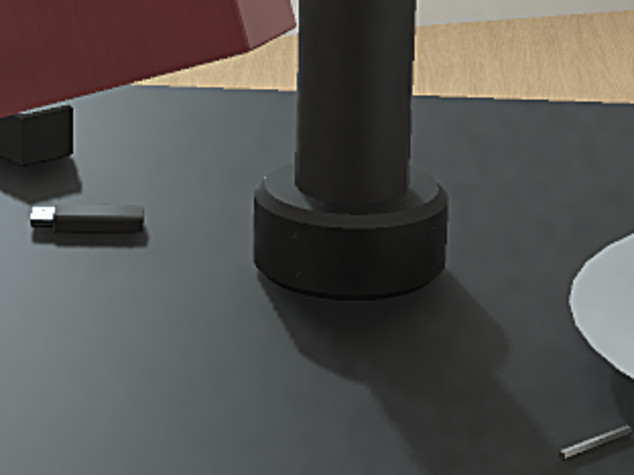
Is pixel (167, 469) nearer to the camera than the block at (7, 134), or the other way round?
Pixel (167, 469).
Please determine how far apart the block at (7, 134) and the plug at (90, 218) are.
9.9 cm.
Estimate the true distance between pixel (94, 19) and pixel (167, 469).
27.7 cm.
